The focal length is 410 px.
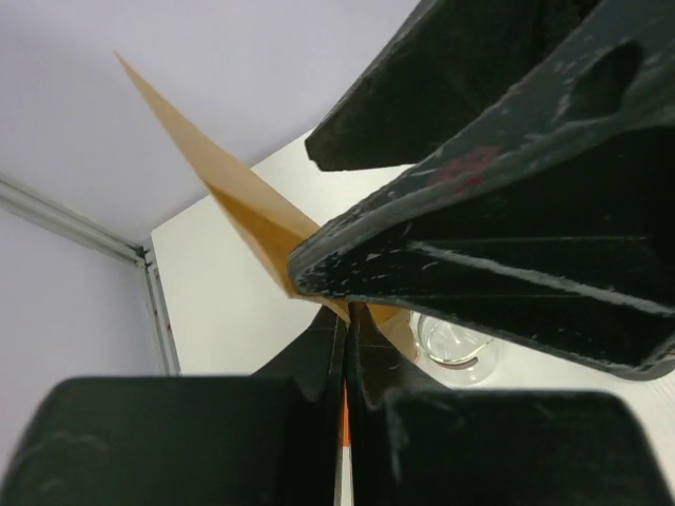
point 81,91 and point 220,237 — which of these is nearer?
point 81,91

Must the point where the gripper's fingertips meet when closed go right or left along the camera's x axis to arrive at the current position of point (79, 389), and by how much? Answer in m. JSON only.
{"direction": "left", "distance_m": 0.023}

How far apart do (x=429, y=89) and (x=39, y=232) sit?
683 mm

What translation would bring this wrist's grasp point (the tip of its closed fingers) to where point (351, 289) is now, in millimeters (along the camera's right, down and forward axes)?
(1, -11, -54)

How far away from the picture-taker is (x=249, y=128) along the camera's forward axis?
66.6 cm

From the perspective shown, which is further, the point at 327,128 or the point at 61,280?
the point at 61,280

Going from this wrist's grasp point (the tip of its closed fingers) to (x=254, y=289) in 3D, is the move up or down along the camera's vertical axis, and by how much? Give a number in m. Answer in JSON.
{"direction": "down", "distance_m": 0.035}

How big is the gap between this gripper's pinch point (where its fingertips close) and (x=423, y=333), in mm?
286

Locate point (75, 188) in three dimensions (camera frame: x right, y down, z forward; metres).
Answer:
(-0.409, -0.100, 0.624)

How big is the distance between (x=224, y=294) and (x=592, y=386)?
19.65 inches

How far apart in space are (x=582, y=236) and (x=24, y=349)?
0.602 meters

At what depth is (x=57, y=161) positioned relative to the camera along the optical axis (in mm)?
580

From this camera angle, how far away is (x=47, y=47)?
471 millimetres

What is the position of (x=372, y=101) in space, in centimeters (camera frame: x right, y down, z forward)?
(0.8, -4.3, 11.5)

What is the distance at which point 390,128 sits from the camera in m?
0.122

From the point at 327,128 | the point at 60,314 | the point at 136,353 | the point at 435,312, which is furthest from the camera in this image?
the point at 136,353

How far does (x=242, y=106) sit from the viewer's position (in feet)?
2.072

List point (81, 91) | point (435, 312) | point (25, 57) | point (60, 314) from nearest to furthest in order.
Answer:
point (435, 312)
point (25, 57)
point (81, 91)
point (60, 314)

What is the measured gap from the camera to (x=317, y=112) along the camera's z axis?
2.280 ft

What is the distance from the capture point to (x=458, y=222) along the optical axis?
74 millimetres

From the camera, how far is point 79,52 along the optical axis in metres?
0.487

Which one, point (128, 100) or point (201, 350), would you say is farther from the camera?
point (201, 350)

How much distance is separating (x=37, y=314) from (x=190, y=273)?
0.214m

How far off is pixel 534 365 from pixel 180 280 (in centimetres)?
53.6

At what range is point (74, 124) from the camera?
0.550 meters

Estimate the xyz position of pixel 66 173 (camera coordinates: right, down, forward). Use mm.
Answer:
(-406, -118, 600)

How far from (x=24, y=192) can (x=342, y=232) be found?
2.243 ft
